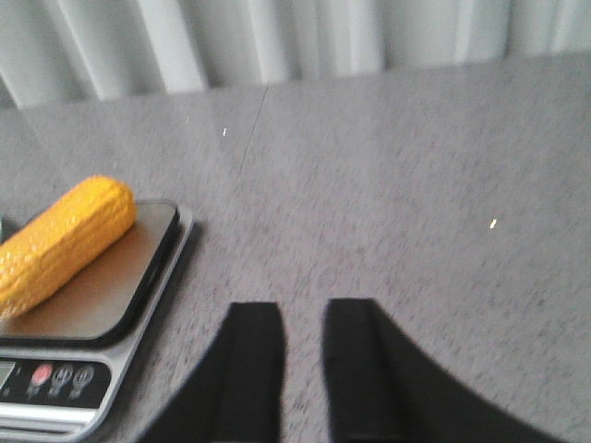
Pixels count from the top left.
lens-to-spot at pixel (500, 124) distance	484 mm.
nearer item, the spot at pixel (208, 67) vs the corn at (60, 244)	The corn at (60, 244).
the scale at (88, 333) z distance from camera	292 mm.
